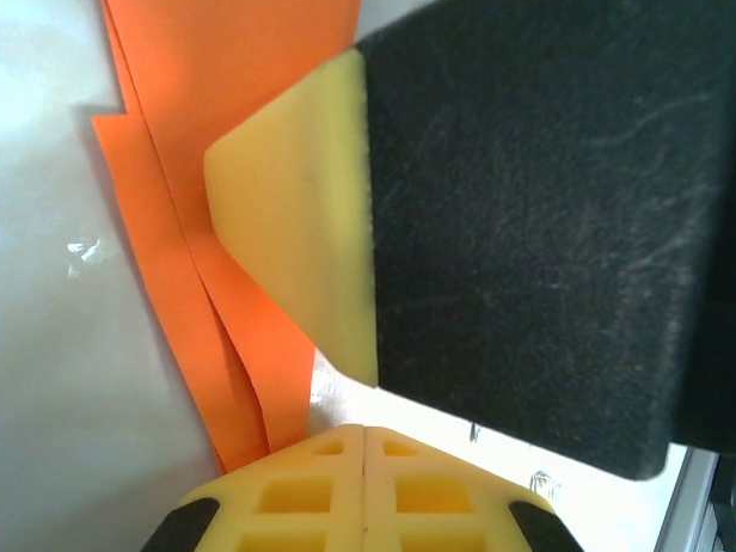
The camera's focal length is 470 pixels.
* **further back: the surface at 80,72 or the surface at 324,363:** surface at 324,363
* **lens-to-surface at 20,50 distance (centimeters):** 6.1
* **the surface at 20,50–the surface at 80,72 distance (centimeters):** 0.7
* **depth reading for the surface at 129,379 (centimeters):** 6.9
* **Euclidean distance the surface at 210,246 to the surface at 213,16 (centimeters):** 3.8
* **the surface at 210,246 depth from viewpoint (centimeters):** 7.7
